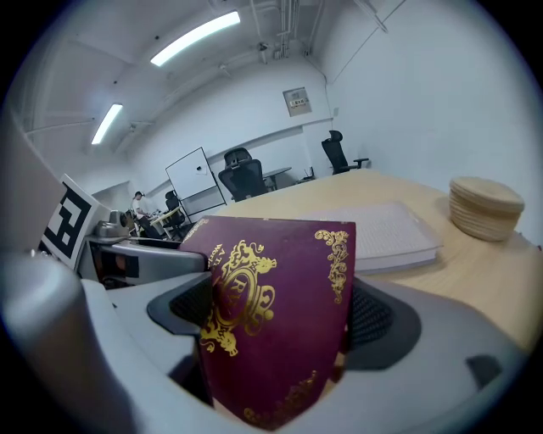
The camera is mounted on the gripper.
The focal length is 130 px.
Input: how far away is the grey book at pixel column 389, row 234 from the camera in this shot
In cm, please.
Output: 17 centimetres.
Input: From the camera's point of view, which is nearer: the spot at column 301, row 194 or the spot at column 372, row 120?
Output: The spot at column 301, row 194.
Input: Camera-to-spot at column 182, row 125 range? In cm, please.
Output: 219 centimetres.
Input: Estimate depth: the spot at column 388, row 170. In cm, please.
Output: 130 centimetres.
Input: Is the spot at column 376, row 158 less than 260 centimetres from the camera?
Output: Yep.
